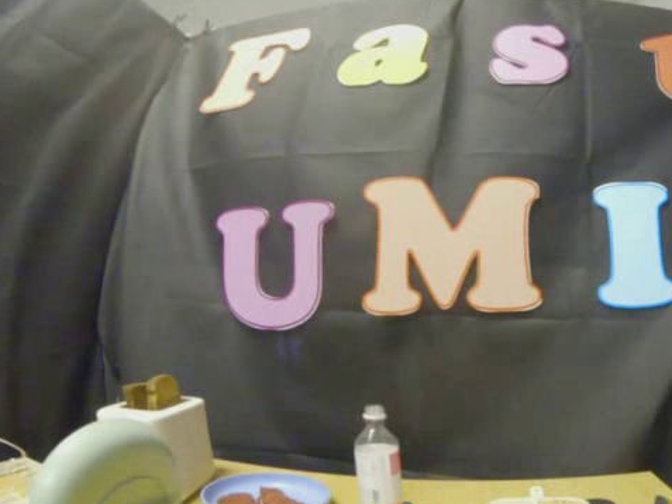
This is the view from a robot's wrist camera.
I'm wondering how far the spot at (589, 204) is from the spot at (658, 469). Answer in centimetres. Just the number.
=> 66.2
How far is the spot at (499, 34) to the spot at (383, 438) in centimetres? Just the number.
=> 110.5
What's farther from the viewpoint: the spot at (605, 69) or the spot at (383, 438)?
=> spot at (605, 69)
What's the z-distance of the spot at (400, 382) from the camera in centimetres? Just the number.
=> 92.3
